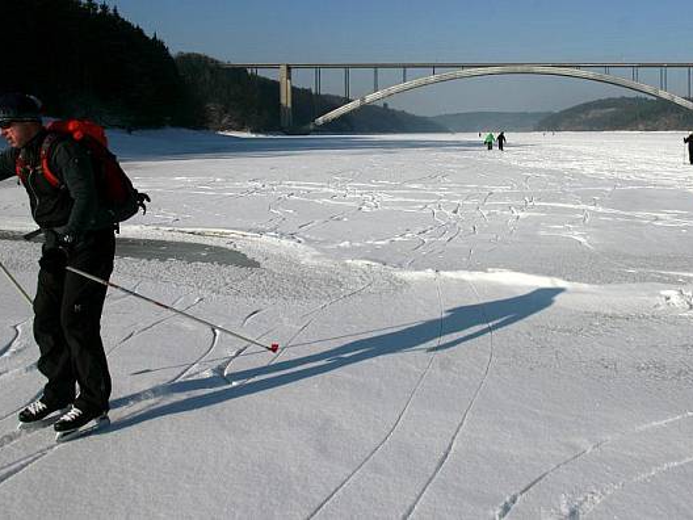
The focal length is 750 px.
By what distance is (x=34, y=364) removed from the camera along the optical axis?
4767 mm

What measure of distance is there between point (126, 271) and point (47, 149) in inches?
167

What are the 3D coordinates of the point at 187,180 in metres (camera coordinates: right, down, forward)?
(-3.76, -1.89, 18.20)

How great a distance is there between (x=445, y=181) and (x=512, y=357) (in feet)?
45.2

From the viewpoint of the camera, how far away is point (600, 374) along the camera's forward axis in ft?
14.5

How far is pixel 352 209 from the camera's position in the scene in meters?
12.8

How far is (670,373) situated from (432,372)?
4.75 ft

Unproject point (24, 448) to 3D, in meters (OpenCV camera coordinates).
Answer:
(-1.46, 0.86, 3.56)

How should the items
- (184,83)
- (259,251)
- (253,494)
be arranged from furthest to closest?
(184,83) → (259,251) → (253,494)

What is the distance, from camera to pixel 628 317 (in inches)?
226

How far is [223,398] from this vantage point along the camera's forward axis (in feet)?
13.6

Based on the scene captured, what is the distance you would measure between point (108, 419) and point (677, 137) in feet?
233

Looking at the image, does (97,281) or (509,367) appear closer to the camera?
(97,281)

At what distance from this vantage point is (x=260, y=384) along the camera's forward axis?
4.35 metres

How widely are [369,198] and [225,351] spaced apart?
31.8 ft

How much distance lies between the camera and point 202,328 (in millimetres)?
5488

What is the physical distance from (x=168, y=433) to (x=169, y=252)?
5.33m

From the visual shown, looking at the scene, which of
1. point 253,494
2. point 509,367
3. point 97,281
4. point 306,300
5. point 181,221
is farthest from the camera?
point 181,221

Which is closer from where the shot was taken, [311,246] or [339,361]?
[339,361]

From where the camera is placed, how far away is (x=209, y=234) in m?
10.2

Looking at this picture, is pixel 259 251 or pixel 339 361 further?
pixel 259 251

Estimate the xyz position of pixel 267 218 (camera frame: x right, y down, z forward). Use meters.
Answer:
(-1.19, -0.63, 11.52)

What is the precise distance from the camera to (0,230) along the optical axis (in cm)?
1056
